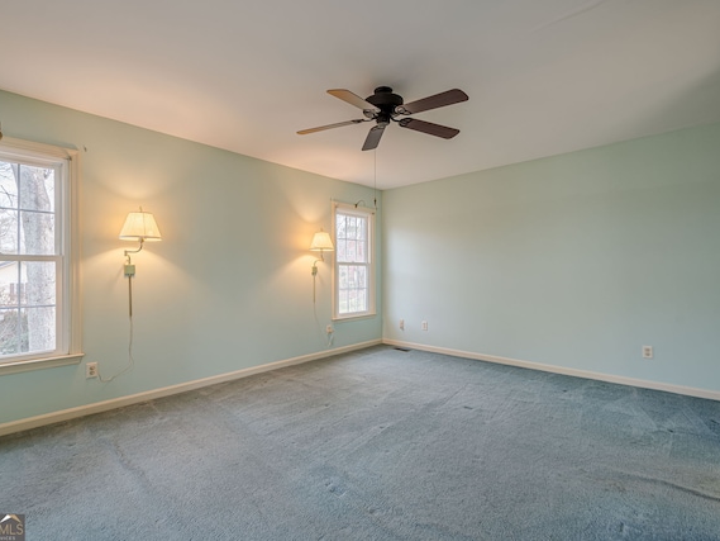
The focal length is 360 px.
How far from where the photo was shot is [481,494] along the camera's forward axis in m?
1.96

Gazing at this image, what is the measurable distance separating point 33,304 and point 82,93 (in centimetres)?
168

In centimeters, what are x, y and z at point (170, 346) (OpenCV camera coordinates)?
(-184, 73, 344)

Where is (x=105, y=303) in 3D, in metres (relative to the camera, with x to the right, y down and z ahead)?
(-2.19, 0.28, 3.04)

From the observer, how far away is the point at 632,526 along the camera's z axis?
5.71 feet

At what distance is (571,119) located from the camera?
10.6 feet

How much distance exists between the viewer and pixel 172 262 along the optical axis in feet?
11.3

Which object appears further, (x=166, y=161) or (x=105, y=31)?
(x=166, y=161)

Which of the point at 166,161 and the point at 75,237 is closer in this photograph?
the point at 75,237

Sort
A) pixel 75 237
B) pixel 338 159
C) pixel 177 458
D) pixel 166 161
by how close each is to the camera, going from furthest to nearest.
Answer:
pixel 338 159, pixel 166 161, pixel 75 237, pixel 177 458

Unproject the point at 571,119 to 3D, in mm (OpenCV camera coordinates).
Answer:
(1852, -1324, 3231)

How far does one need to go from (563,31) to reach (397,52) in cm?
92

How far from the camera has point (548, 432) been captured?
2.70m

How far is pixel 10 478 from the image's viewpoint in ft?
6.68

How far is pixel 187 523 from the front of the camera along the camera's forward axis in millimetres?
1703

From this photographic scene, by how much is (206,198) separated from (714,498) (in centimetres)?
434

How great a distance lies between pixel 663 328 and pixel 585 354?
740 mm

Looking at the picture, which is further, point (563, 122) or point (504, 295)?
point (504, 295)

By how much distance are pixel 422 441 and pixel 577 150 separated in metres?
3.53

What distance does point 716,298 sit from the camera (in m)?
3.36

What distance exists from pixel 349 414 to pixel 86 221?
107 inches

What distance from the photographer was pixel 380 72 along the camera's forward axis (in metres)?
2.43

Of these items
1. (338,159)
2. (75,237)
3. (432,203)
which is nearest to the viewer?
(75,237)
